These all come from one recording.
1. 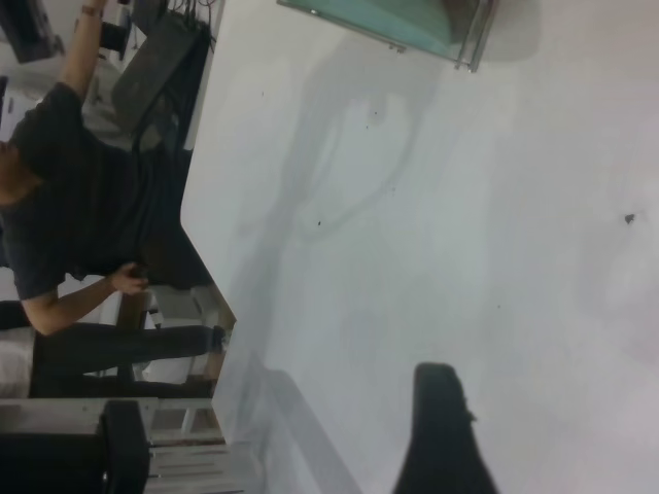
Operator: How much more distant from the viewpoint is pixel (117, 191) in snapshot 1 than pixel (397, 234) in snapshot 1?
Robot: By about 43.9 inches.
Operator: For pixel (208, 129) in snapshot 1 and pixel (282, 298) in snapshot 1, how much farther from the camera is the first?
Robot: I'd say 10.6 inches.
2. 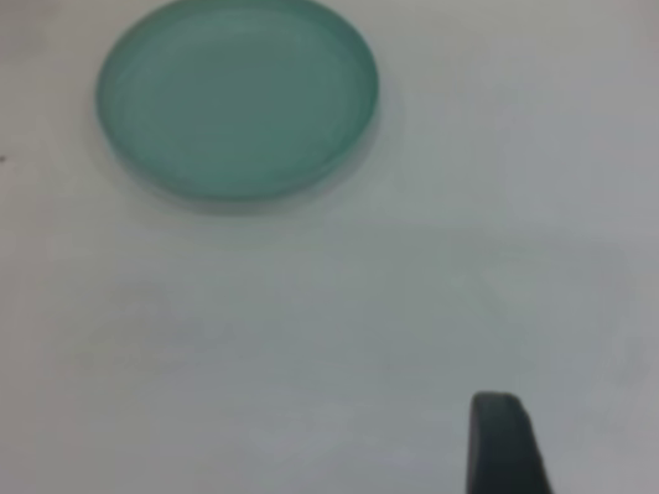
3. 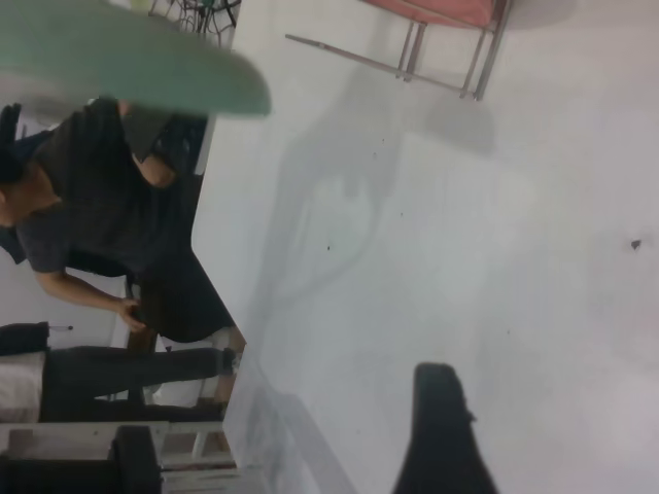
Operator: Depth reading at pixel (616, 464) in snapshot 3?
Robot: Roughly 10.7 inches.
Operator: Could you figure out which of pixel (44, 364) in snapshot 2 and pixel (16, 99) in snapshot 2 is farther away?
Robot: I'd go with pixel (16, 99) in snapshot 2.
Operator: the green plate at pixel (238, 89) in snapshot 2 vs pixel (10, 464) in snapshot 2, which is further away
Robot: The green plate at pixel (238, 89) in snapshot 2 lies farther out.
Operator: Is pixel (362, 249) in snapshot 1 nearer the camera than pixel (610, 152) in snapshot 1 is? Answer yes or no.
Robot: No.
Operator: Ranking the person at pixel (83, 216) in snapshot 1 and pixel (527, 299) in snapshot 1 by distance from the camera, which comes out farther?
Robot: Looks like the person at pixel (83, 216) in snapshot 1.
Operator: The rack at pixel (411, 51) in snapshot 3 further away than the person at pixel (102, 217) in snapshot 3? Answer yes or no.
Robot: No.
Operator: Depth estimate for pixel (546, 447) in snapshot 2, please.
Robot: Around 16.8 inches.
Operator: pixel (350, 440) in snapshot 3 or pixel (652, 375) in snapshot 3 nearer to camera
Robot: Pixel (652, 375) in snapshot 3 sits closer.
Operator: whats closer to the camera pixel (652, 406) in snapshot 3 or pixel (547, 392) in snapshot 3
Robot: Pixel (652, 406) in snapshot 3 is closer.
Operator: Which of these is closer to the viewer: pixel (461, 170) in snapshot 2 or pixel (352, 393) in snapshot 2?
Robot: Looks like pixel (352, 393) in snapshot 2.
